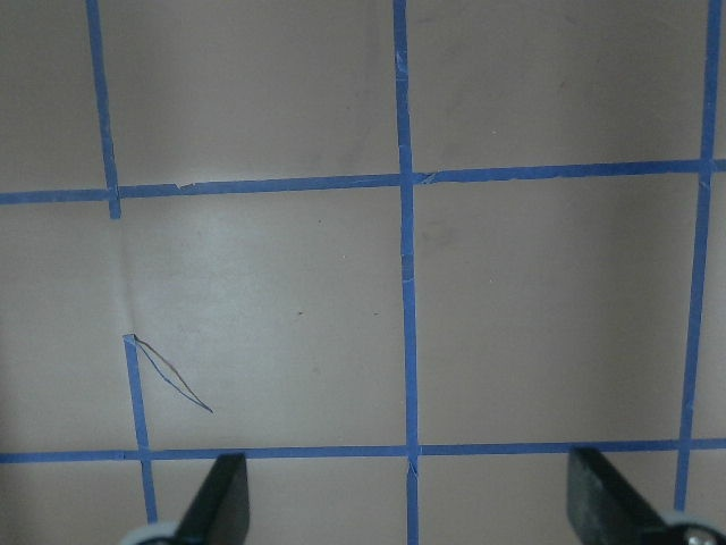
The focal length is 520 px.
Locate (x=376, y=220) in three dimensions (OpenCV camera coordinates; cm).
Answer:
(0.5, -4.0, 43.8)

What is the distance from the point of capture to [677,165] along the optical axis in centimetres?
42.1

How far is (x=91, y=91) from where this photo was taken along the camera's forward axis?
1.399 ft

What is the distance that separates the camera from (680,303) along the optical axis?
0.44m

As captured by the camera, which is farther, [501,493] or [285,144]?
[501,493]

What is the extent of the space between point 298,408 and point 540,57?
1.170 ft

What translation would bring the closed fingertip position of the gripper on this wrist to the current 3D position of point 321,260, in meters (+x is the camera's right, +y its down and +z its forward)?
(-0.052, -0.067, 0.286)

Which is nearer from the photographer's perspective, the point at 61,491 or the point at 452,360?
the point at 452,360

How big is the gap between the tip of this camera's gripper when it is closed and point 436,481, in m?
0.35

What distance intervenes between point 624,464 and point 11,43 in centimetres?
63.4

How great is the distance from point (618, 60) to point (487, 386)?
28.6 centimetres

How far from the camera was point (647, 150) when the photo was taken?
0.42 meters

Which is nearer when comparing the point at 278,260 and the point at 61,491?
the point at 278,260

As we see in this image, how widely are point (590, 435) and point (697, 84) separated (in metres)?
0.30

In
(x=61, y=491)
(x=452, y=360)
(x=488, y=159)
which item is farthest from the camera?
(x=61, y=491)

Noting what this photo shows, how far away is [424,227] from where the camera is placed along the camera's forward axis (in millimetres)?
437

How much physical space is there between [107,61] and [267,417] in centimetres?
32.8

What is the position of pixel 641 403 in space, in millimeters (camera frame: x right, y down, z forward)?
(238, 118, 458)

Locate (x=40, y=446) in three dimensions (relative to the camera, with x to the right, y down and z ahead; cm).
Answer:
(-30.8, 16.6, 48.7)

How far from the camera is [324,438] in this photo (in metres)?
0.48

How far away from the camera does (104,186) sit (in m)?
0.44

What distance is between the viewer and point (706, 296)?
1.441 ft

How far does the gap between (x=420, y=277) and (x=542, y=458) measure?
0.655 feet

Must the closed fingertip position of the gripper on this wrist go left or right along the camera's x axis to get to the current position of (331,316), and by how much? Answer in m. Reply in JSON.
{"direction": "left", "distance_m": 0.044}

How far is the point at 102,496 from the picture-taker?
1.624ft

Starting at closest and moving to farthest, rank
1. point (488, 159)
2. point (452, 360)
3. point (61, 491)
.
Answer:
point (488, 159) → point (452, 360) → point (61, 491)

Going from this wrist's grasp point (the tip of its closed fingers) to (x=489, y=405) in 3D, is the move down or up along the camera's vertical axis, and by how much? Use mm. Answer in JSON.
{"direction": "down", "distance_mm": 61}
